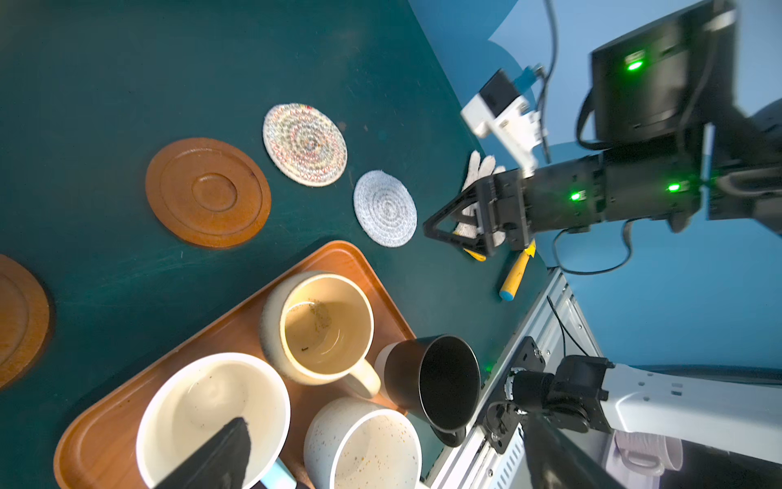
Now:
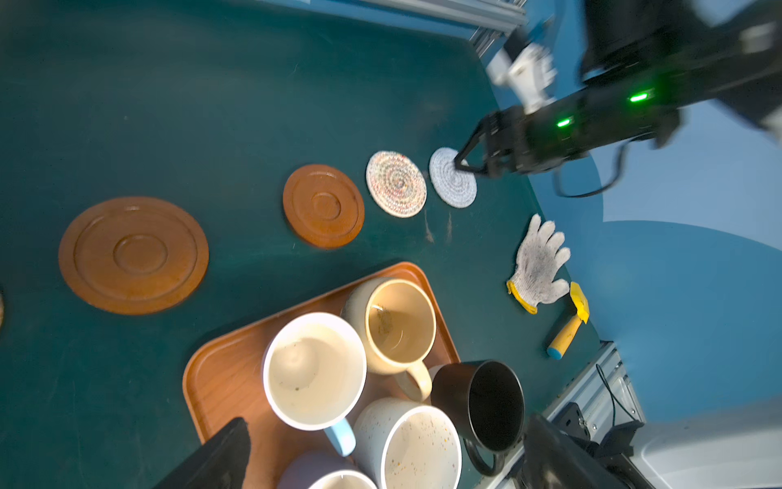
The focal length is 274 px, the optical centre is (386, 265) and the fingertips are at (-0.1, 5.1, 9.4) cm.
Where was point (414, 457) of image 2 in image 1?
[377, 449]
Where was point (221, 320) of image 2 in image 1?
[97, 378]
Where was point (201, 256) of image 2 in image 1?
[35, 305]
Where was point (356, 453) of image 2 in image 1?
[306, 474]
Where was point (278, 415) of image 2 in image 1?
out of view
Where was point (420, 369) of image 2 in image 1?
[363, 368]
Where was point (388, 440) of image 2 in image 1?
[334, 463]
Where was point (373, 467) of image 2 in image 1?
[323, 486]
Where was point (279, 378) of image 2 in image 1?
[198, 421]
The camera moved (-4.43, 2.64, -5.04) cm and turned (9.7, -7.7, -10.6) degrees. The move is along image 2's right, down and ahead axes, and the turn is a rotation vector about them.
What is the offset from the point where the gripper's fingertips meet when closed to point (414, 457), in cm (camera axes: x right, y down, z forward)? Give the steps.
In image 1: (377, 449)
Lens distortion: small
Corrected for the turn = (377, 449) rotated by (-9.7, 7.7, 10.6) degrees = (372, 522)
Disparity in y = 522 - 457 = 65 px
Pixels from centre = 522 - 265 = 257 px
Depth = (focal length * move down - pixels from centre * move ahead) / disparity = (274 * 2.64 - 257 * (-5.04)) / 65 = (723.36 - (-1295.28)) / 65 = 2018.64 / 65 = 31.1 cm
Right of the camera ~ 3.2 cm
Down from the camera ~ 20.2 cm
From the fingertips = (right, down, depth) - fingertips = (3.2, 20.2, 31.1) - (-0.1, 5.1, 9.4) = (3.3, 15.1, 21.7) cm
Would the fingertips close on that exact spot? no
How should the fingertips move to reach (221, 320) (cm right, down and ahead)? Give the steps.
In image 1: (97, 378)
Lens distortion: small
Corrected for the turn = (97, 378) rotated by (-9.7, 7.7, 10.6) degrees = (132, 367)
Disparity in x = 132 - 221 = -89 px
Pixels from centre = 132 - 386 = -254 px
Depth = (focal length * move right - pixels from centre * move ahead) / disparity = (274 * (-4.43) - (-254) * (-5.04)) / (-89) = (-1213.82 - 1280.16) / (-89) = -2493.98 / (-89) = 28.0 cm
Right of the camera ~ -16.8 cm
Down from the camera ~ 5.1 cm
From the fingertips = (right, down, depth) - fingertips = (-16.8, 5.1, 28.0) - (-0.1, 5.1, 9.4) = (-16.7, 0.0, 18.6) cm
Would the fingertips close on that exact spot? no
